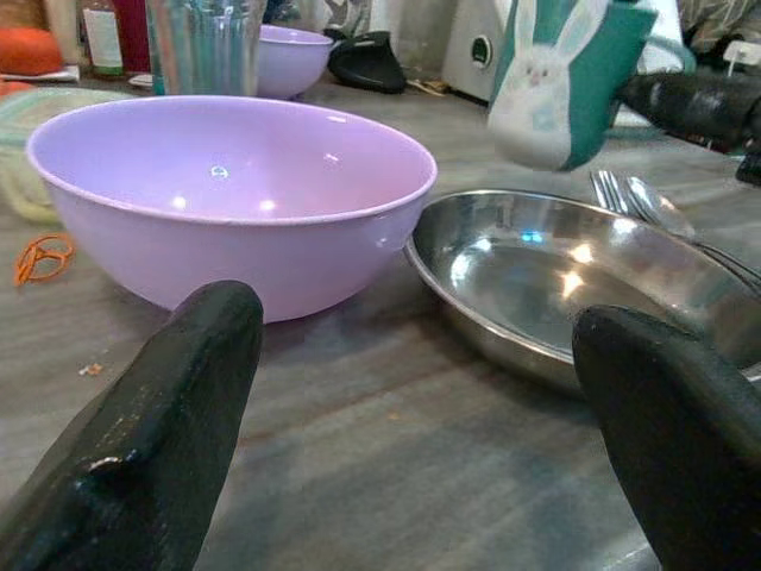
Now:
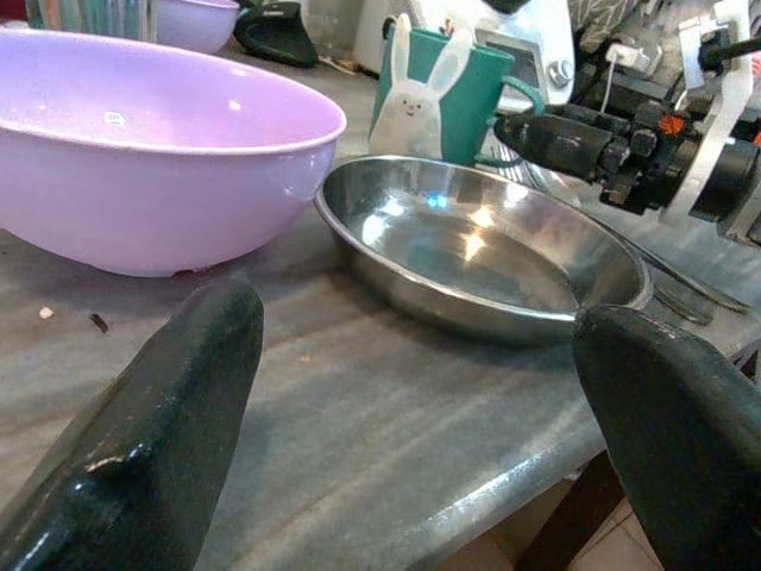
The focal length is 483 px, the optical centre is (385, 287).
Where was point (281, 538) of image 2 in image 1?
out of view
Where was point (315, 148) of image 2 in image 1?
[406, 203]
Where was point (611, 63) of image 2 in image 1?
[730, 63]
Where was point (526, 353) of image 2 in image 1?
hidden
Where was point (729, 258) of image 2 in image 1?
out of view
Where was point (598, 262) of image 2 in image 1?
[720, 307]
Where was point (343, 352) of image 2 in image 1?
[431, 410]
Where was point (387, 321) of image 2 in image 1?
[477, 375]
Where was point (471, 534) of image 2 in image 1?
out of view
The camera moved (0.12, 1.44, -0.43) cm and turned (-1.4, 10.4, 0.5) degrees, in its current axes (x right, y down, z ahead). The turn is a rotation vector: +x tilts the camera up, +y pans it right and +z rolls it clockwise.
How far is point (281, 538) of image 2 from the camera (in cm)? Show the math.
In image 1: out of view, so can't triangulate
Depth by eye ~ 10.8 cm
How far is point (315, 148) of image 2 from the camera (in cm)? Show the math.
In image 1: (406, 203)
Lens distortion: small
Corrected for the turn = (406, 203) rotated by (1.4, -10.4, -0.5) degrees = (317, 190)
Disparity in y = 190 - 148 = 42 px
Pixels from centre = 190 - 287 = -97 px
Depth = (focal length * move down - pixels from centre * move ahead) / disparity = (483 * 1.44 - (-97) * (-0.43)) / 42 = (695.52 - 41.71) / 42 = 653.81 / 42 = 15.6 cm
